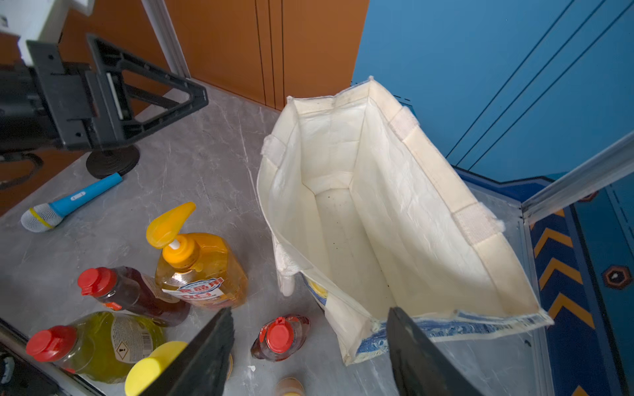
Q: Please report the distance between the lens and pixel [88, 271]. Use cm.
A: 25.8 cm
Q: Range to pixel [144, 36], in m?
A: 0.673 m
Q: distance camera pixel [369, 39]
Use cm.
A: 51.5 cm
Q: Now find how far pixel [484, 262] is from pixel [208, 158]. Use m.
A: 0.629 m
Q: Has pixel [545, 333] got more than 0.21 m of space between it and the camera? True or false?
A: True
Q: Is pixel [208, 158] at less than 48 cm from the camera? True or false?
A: False
